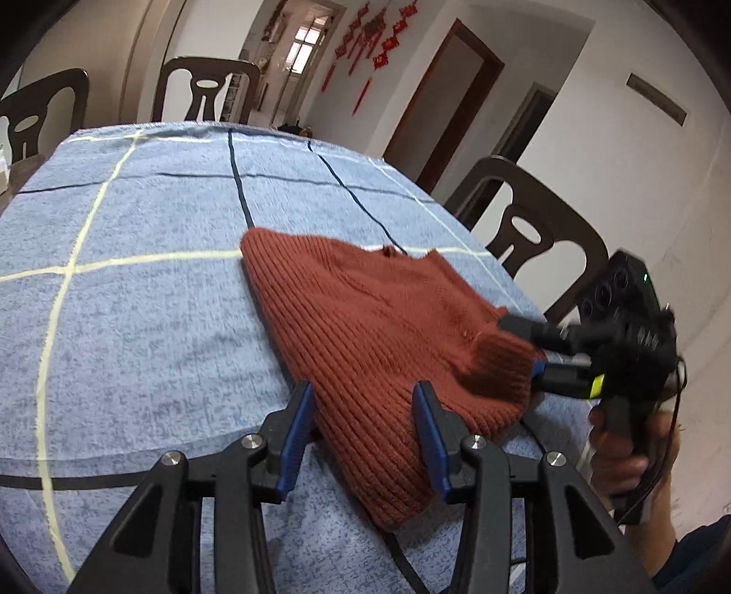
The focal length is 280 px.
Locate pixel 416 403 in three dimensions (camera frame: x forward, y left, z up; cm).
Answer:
(11.2, -2.3, -3.8)

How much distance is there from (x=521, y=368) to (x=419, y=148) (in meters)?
3.166

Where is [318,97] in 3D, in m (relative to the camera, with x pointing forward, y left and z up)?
(2.550, 0.497, 2.529)

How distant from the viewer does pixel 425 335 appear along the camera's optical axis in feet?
0.564

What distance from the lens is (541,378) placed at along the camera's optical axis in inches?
7.43

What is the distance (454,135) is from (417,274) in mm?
3018

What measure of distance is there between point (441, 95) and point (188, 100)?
2.693m

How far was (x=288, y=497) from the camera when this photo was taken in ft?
0.355

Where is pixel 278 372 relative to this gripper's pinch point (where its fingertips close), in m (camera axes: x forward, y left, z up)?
(0.022, 0.047, 0.001)

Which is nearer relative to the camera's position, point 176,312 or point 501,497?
point 501,497

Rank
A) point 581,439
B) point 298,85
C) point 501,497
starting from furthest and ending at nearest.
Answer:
point 298,85, point 581,439, point 501,497

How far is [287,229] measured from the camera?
25.3 cm

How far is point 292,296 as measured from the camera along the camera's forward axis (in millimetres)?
165

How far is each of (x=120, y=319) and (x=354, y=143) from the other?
2616mm

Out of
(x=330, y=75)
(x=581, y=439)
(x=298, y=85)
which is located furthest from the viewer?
(x=298, y=85)

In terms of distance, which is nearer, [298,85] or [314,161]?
[314,161]

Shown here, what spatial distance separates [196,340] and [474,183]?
2.162 feet

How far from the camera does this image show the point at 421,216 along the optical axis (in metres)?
0.420

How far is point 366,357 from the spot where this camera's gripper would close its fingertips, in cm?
1.7

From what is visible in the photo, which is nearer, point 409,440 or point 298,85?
point 409,440

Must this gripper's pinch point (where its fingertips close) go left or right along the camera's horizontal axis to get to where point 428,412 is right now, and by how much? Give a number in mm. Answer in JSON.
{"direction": "right", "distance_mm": 25}

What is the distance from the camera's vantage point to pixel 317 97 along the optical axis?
257.7 centimetres

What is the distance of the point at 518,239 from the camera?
54.0 cm

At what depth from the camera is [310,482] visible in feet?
0.386

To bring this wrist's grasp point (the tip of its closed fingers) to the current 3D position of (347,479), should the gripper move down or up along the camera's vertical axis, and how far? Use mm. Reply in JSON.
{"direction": "down", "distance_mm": 38}

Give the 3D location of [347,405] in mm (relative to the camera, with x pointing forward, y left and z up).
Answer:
(123, 6, -42)

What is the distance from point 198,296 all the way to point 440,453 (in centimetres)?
16.8
